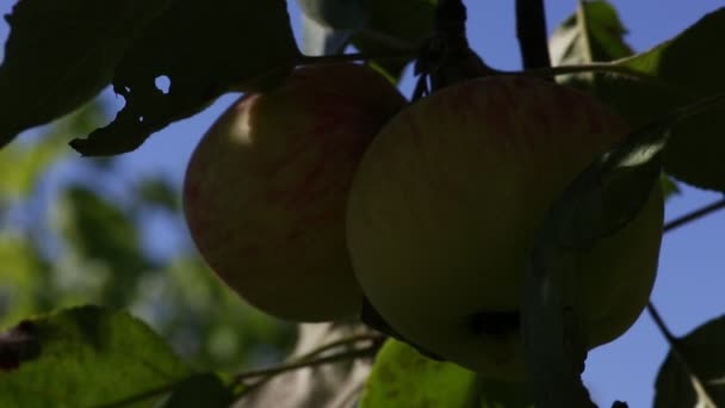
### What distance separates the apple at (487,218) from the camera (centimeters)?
Around 42.7 cm.

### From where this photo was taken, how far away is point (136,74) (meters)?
Around 0.472 m.

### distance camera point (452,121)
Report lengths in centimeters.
Around 44.4 cm.

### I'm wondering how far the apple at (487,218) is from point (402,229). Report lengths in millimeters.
Around 21 mm.

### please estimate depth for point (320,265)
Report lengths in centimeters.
Around 47.6 cm.

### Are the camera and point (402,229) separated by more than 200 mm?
Yep.

